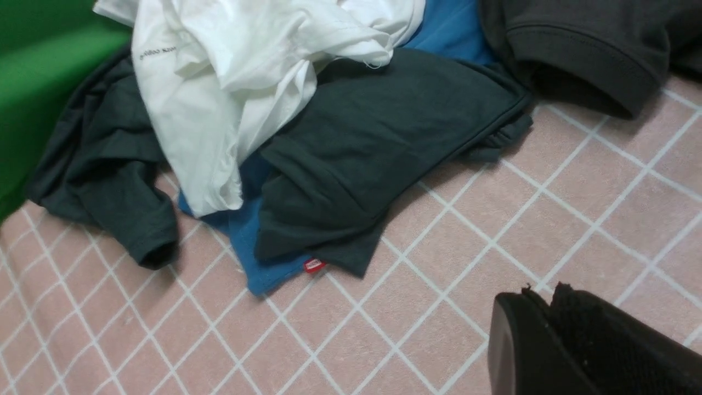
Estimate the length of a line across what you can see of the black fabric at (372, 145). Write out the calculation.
Actual size ≈ 20.2 cm
Edges: (255, 248), (468, 63)
Apparent size = √((468 - 255)² + (248 - 63)²) = 282 px
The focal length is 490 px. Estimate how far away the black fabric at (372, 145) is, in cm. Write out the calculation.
Depth = focal length × actual size / apparent size = 490 × 20.2 / 282 = 35.1 cm
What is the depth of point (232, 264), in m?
0.406
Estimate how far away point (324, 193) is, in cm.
34.2
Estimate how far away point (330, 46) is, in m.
0.353
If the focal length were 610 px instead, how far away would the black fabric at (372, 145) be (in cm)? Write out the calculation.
Depth = focal length × actual size / apparent size = 610 × 20.2 / 282 = 43.7 cm
